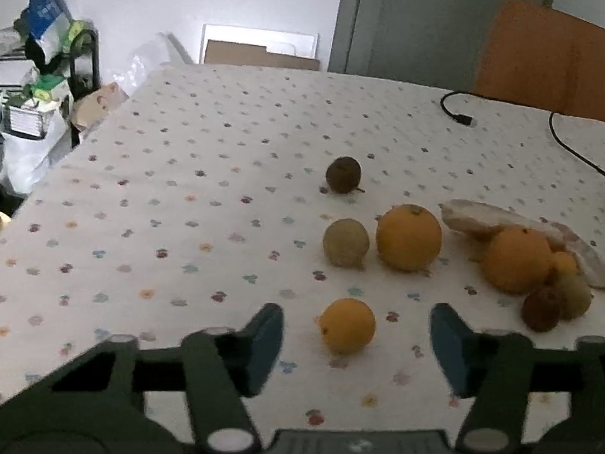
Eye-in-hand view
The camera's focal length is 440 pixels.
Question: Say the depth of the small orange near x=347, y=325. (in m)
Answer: It's roughly 0.19 m from the lens.

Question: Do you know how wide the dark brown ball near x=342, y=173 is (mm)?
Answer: Around 25 mm across.

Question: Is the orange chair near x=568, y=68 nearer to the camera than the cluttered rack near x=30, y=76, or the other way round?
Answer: The orange chair is closest.

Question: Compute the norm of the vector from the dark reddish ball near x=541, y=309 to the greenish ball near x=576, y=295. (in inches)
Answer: My estimate is 1 in.

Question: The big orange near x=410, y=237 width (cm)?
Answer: 4 cm or so.

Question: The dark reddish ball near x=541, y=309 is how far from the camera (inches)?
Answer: Depth: 9 in.

